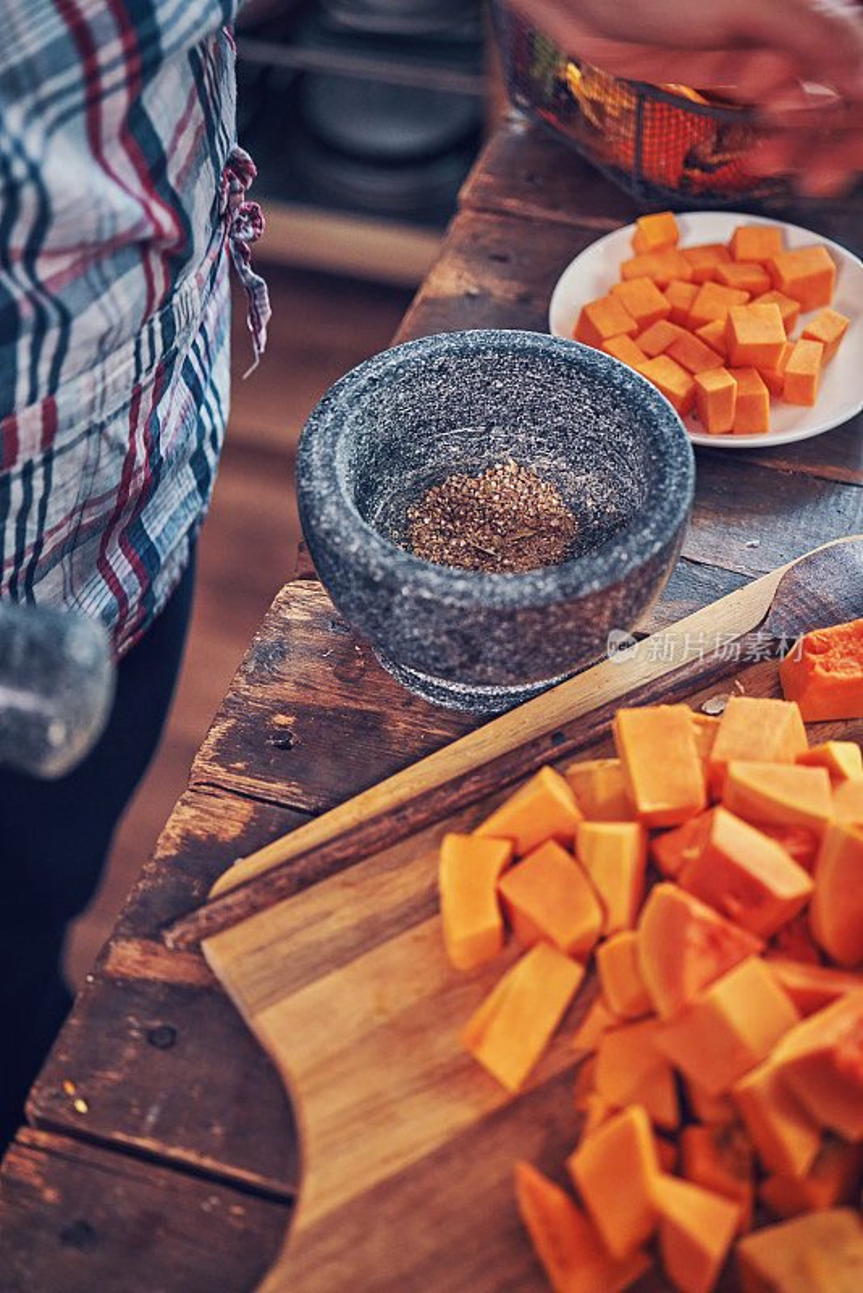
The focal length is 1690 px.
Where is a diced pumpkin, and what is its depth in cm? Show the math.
Position in the image: (522, 1014)
Edges: (487, 1069), (561, 952)
Size in the image = sqrt((561 - 487)^2 + (1069 - 952)^2) = 138 px
Actual size ≈ 4.4 cm
Distance from the camera = focal length * actual size / size in the image = 1690 * 4.4 / 138 = 53.9 cm
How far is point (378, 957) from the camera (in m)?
0.561
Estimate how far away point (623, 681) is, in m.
0.636
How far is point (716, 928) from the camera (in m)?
0.524
